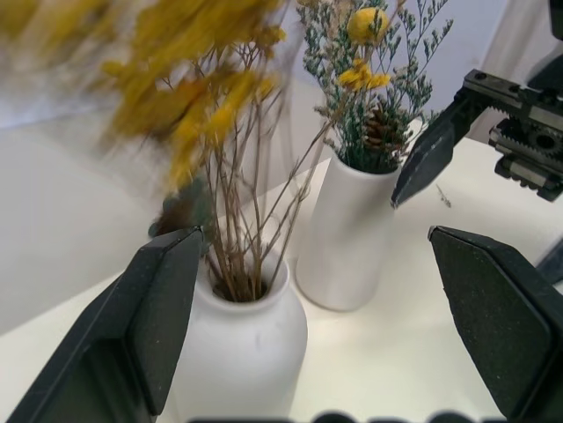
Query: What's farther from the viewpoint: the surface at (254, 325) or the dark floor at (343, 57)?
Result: I don't see a dark floor.
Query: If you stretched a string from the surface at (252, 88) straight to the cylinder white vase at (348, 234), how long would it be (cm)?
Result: 18.2 cm
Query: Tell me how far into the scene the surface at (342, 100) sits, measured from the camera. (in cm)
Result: 21.9 cm
